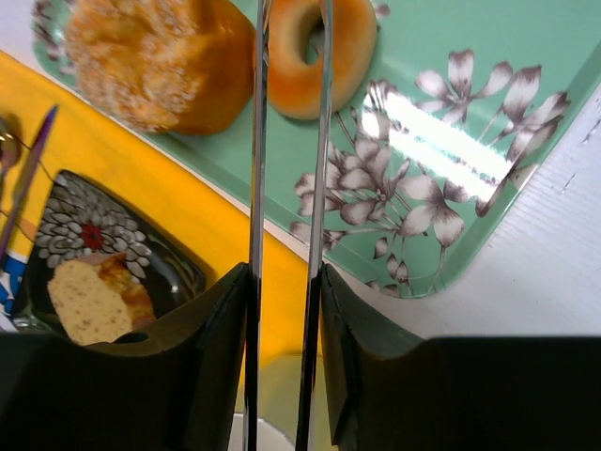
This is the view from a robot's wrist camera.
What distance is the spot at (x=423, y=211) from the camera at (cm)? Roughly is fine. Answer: 26 cm from the camera.
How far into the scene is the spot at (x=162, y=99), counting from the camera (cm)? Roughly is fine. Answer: It's about 24 cm away.
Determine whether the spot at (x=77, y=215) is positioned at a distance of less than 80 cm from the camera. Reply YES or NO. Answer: YES.
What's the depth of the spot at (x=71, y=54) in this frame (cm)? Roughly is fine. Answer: Roughly 26 cm.
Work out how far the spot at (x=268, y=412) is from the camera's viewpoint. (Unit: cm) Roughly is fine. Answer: It's 20 cm away.
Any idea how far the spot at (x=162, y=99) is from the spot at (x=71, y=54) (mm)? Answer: Looks like 88 mm.
